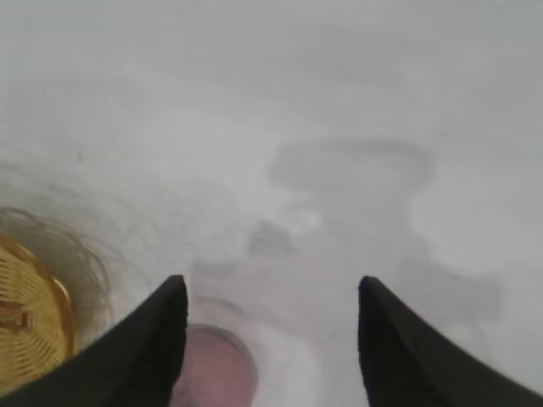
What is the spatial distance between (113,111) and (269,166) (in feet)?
0.326

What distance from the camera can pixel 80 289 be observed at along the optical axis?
0.829 ft

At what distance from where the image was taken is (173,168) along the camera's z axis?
9.74 inches

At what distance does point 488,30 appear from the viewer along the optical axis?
22.3 cm

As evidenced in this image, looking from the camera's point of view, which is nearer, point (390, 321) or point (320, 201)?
point (390, 321)

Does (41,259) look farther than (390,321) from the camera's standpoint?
Yes

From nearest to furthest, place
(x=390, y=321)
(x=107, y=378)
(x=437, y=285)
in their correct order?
(x=107, y=378) → (x=390, y=321) → (x=437, y=285)

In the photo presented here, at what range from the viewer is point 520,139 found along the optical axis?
0.714ft

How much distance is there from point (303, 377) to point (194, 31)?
0.201 m

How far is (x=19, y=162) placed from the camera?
0.265 metres

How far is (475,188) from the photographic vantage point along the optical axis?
219 millimetres

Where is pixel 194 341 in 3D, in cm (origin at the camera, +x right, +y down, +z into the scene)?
(-4.1, 7.6, 22.5)

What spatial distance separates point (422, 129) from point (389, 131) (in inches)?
0.65

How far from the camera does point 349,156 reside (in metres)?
0.231

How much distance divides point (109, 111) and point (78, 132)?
23 mm

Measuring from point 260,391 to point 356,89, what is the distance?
0.554 ft

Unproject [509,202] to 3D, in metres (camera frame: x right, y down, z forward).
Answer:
(0.116, 0.004, 0.216)

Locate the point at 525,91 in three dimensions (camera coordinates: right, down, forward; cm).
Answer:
(12.5, -5.1, 21.8)

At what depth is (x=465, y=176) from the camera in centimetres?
22.0

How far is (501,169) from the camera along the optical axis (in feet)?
0.715

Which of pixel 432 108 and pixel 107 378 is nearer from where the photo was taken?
pixel 107 378

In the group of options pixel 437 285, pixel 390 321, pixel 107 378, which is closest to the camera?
pixel 107 378

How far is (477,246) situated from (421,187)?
0.128 ft
